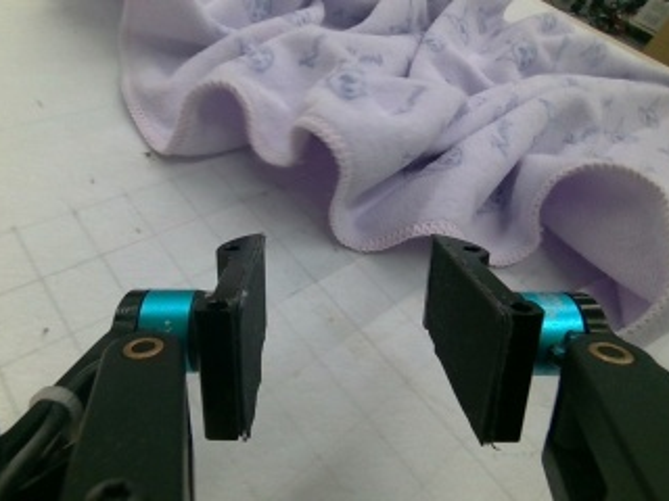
- Determine whether pixel x=371, y=280 or pixel x=603, y=420 is closer to the camera.
- Pixel x=603, y=420.
- Determine whether pixel x=243, y=232 or pixel x=237, y=391 is closer to the camera.
- Pixel x=237, y=391.
- Determine whether pixel x=511, y=178 or pixel x=203, y=199 is closer to the camera.
- Pixel x=203, y=199.
